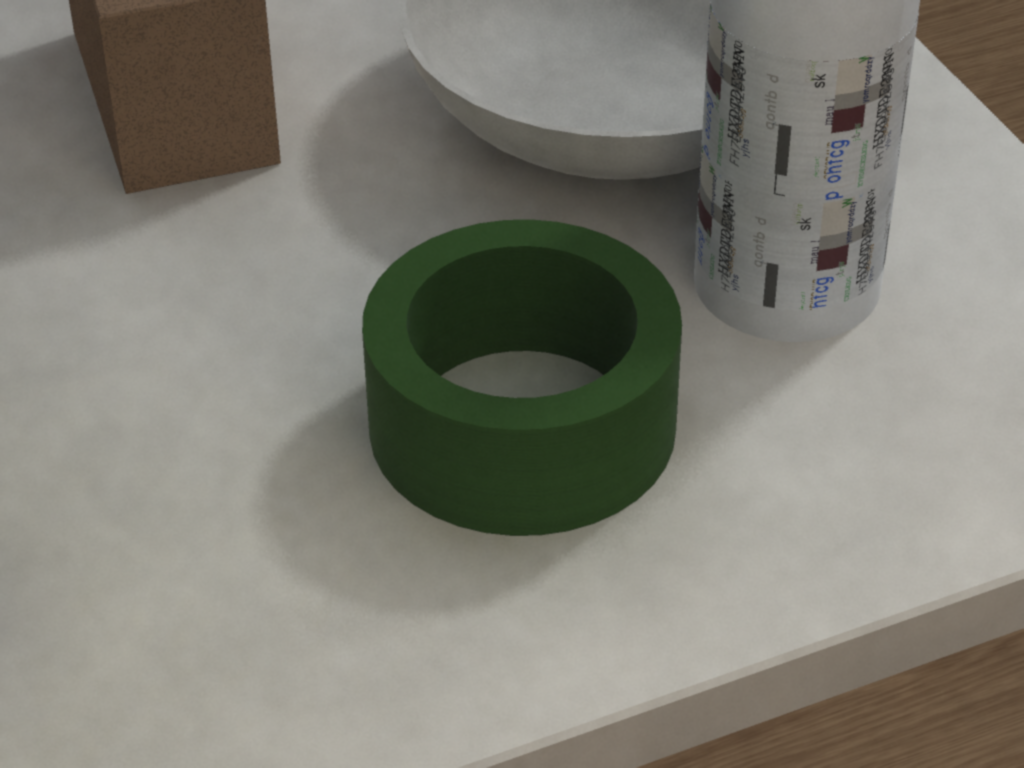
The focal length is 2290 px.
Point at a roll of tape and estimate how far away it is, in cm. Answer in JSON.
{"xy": [533, 439], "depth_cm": 71.6}
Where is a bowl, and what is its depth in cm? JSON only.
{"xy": [570, 79], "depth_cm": 92.7}
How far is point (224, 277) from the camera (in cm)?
84.3
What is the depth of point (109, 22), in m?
0.827
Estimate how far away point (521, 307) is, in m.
0.798
